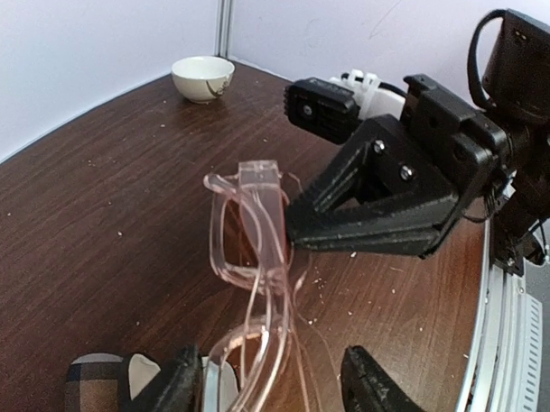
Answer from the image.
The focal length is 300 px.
Question: How far is it, along the gripper's heading, from the fingertips to the sunglasses @ x=265, y=204 in metres?
Answer: around 0.058 m

Question: How far to the left or right of where the gripper is pointing is the sunglasses @ x=265, y=204 in metres?
Answer: left 0.003 m

Question: In the eye-in-hand camera, how far vertically is the sunglasses @ x=265, y=204 from the gripper's approach line in metres?
Answer: up 0.032 m

